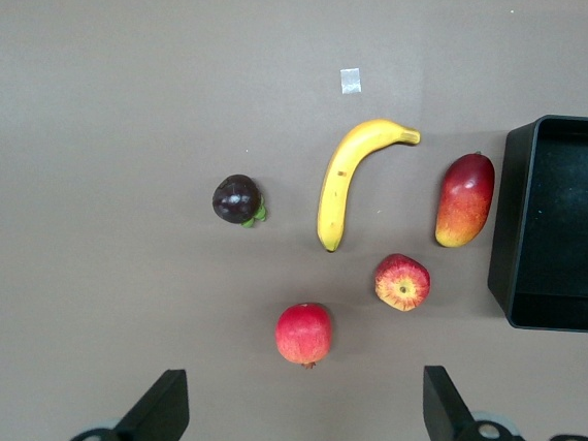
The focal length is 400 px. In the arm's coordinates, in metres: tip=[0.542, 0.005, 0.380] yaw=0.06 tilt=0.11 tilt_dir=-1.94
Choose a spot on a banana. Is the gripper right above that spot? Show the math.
Banana: pixel (340, 180)
Going straight down, the gripper lands at: (338, 221)
Offset right in the picture ~ 0.004 m
Offset up in the picture ~ 0.054 m
Picture right, in the arm's axes = (cos(yaw), sin(yaw)) = (cos(0.06), sin(0.06)) = (0.998, 0.060)
Picture up, in the arm's axes = (-sin(yaw), cos(yaw)) = (-0.060, 0.998)
Move = offset right * picture right + offset up * picture up = 0.004 * (0.998, 0.060) + 0.054 * (-0.060, 0.998) = (0.001, 0.054) m
Target = tip + move = (0.542, 0.005) + (0.001, 0.054) = (0.543, 0.059) m
Distance to move = sqrt(0.001**2 + 0.054**2) = 0.054 m
Lined up (within 0.02 m)? 0.054 >= 0.02, so no
